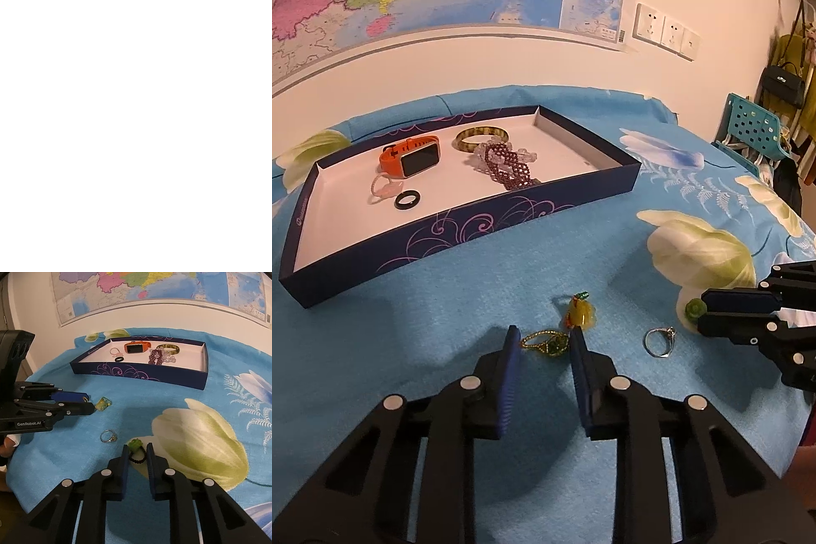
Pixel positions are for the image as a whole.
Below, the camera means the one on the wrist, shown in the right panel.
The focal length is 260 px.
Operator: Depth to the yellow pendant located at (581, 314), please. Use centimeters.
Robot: about 13.0 centimeters
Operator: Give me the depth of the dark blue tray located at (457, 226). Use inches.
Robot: about 6.0 inches
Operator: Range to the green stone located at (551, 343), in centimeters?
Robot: about 12.9 centimeters
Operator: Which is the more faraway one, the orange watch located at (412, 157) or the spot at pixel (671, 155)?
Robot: the spot at pixel (671, 155)
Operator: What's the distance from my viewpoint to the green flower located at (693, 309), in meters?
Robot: about 0.146 meters
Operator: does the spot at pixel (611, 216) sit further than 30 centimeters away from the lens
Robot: no
